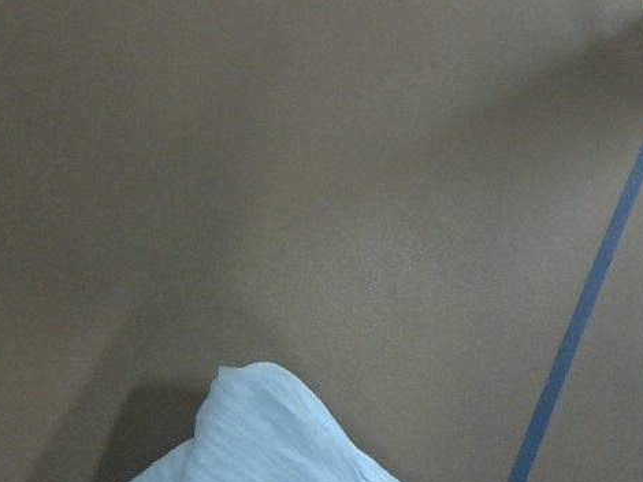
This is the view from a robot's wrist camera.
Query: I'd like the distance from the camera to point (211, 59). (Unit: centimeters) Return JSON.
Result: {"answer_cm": 25.5}
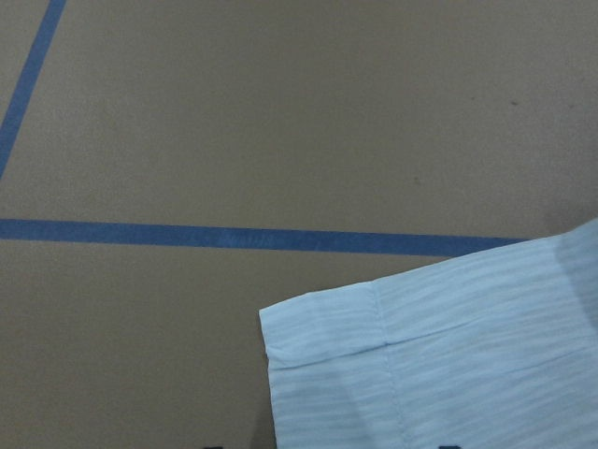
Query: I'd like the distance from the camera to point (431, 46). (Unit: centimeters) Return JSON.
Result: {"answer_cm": 24.1}
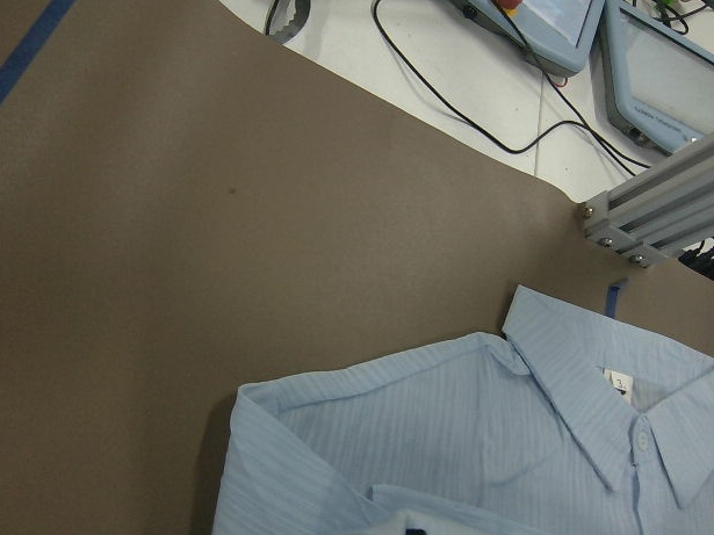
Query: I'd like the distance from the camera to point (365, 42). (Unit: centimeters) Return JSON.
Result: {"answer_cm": 53.7}
